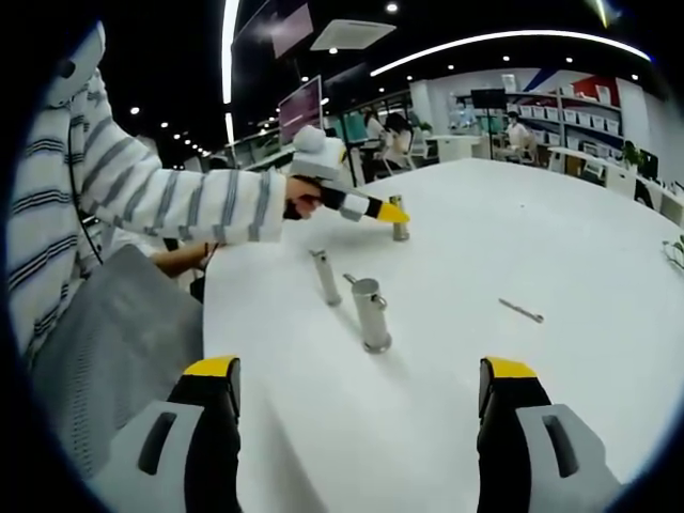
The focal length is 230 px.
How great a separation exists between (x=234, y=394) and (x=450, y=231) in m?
0.344

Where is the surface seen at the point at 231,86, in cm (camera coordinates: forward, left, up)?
(278.6, 224.9, 324.7)

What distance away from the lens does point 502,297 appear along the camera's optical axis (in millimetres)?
193

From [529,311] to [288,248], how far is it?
0.377 metres

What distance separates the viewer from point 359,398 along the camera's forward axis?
14.5 cm

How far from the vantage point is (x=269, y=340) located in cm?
21.2

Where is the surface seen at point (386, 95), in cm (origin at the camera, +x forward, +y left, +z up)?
(462.6, -85.3, 423.6)

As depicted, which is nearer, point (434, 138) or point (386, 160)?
point (386, 160)

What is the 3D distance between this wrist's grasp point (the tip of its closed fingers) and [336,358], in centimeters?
6.2

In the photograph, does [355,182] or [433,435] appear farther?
[355,182]

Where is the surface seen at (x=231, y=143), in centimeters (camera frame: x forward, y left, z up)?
(426.3, 286.1, 277.2)

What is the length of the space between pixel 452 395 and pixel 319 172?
0.933 feet

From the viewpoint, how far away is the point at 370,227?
403 mm

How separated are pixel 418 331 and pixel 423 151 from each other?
12.378ft

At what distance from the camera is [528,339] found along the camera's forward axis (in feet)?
0.469

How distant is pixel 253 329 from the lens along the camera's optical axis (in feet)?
0.753

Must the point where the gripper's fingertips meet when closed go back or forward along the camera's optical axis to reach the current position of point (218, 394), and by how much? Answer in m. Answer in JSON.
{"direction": "back", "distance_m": 0.040}

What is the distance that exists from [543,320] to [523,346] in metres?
0.042

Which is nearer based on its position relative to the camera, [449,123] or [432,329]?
[432,329]

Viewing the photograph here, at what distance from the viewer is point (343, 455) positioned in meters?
0.106

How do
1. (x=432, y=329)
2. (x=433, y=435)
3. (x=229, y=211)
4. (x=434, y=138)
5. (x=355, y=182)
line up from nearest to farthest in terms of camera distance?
(x=433, y=435) < (x=432, y=329) < (x=229, y=211) < (x=355, y=182) < (x=434, y=138)

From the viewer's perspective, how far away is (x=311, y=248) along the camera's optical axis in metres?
0.378

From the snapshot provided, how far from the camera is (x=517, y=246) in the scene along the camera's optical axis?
258 millimetres

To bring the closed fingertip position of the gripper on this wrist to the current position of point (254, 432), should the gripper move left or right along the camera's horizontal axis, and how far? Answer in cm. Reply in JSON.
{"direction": "left", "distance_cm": 7.9}

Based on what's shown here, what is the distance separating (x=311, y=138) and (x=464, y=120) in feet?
16.787

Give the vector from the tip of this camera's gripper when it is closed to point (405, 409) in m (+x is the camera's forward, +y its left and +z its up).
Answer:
(0.003, -0.032, -0.040)

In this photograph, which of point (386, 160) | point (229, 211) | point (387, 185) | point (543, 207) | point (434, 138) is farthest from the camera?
point (434, 138)
